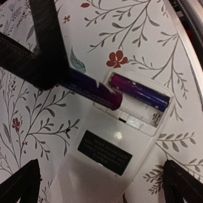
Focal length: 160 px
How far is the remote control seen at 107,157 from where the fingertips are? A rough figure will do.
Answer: ~0.01m
